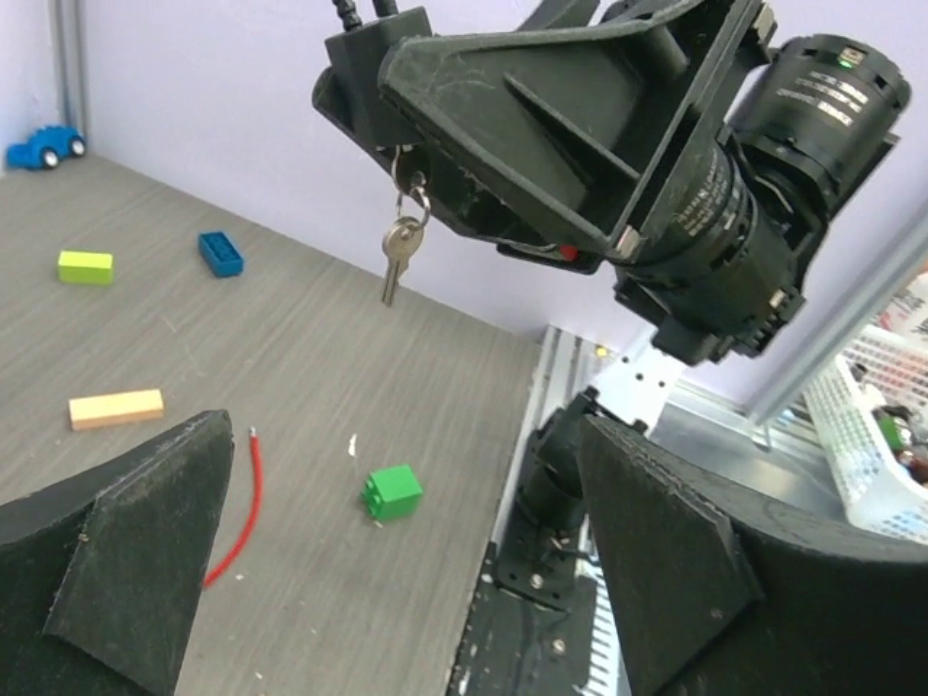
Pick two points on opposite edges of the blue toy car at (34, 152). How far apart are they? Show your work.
Real span ~ 9.8 cm
Opposite edges: (7, 164), (80, 134)
Span in pixels = sqrt((80 - 7)**2 + (164 - 134)**2) = 79 px
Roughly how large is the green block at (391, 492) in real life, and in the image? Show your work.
Real span ~ 5.1 cm
Opposite edges: (363, 500), (419, 486)
Span in pixels = sqrt((419 - 363)**2 + (500 - 486)**2) = 58 px
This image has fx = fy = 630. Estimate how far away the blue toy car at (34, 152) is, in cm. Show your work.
Distance from the camera = focal length * real span / span in pixels = 630 * 9.8 / 79 = 78.2 cm
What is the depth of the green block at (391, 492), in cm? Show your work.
Distance from the camera = focal length * real span / span in pixels = 630 * 5.1 / 58 = 55.4 cm
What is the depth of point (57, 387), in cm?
56.7
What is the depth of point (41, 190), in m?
0.778
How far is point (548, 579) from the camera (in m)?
0.549
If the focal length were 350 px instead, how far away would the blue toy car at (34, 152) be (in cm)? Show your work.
Distance from the camera = focal length * real span / span in pixels = 350 * 9.8 / 79 = 43.4 cm
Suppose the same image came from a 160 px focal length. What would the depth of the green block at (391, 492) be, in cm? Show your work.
Distance from the camera = focal length * real span / span in pixels = 160 * 5.1 / 58 = 14.1 cm
